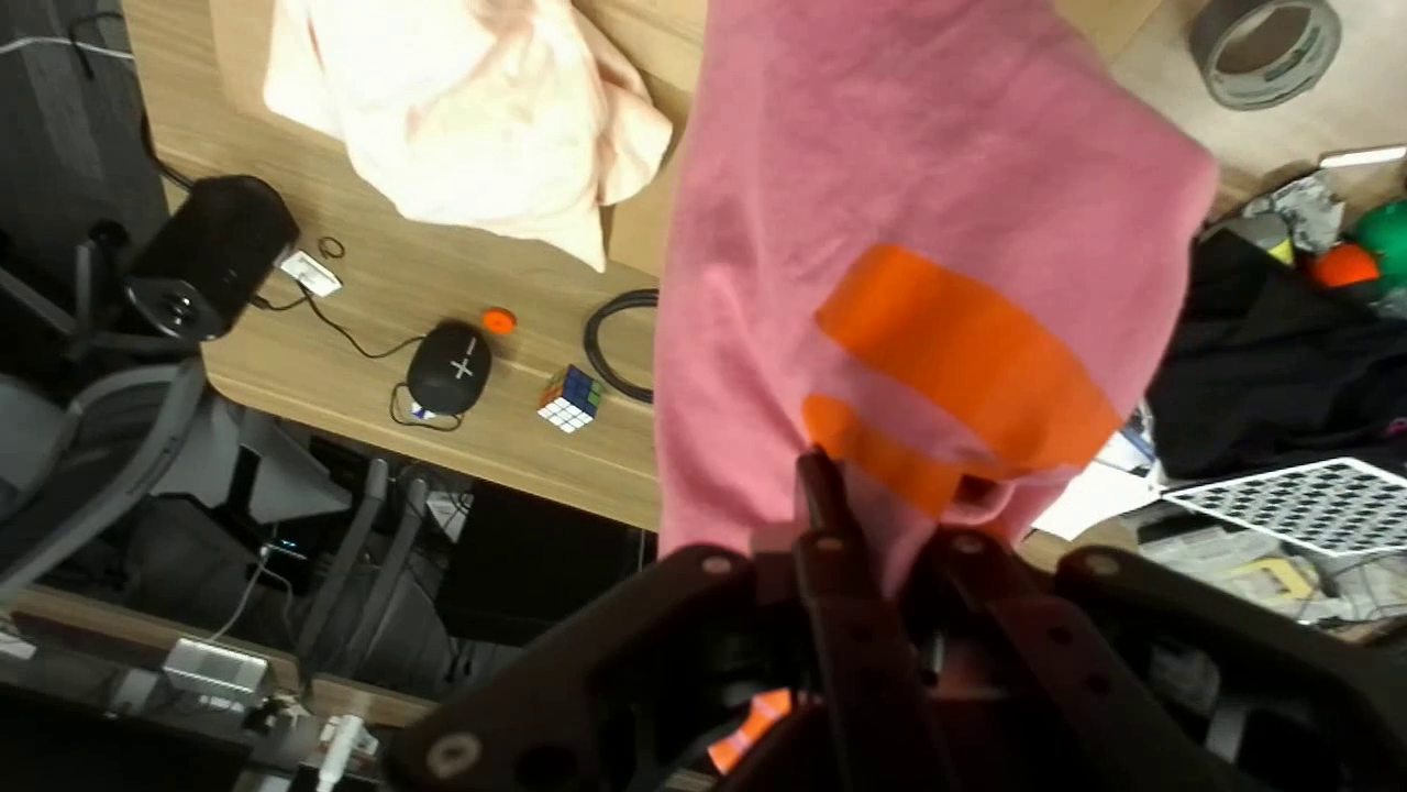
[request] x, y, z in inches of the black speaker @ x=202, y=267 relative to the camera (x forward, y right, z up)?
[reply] (33.9, -21.2, 5.6)
